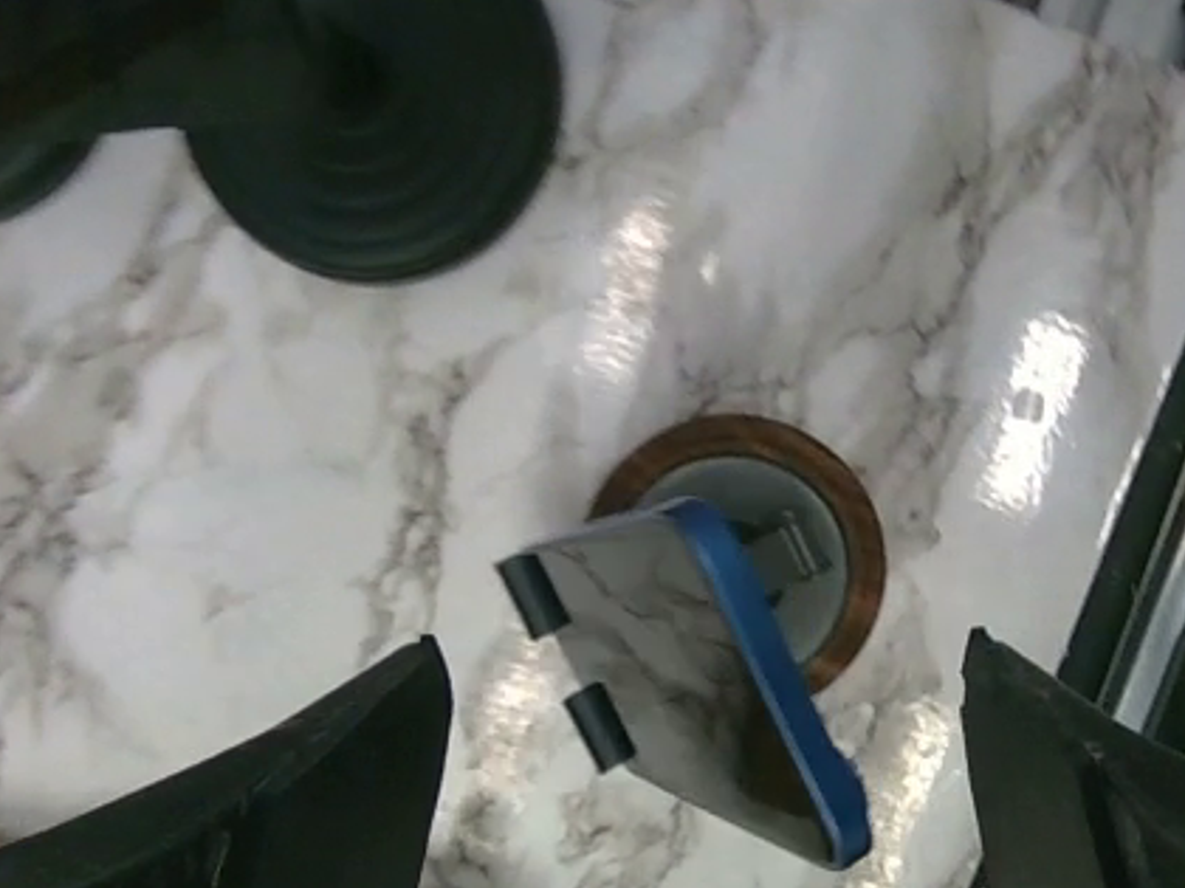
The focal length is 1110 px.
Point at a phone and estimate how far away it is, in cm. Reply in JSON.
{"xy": [715, 725], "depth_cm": 21.8}
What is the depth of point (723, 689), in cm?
20.0
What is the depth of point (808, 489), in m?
0.33
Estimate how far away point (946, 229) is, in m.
0.33
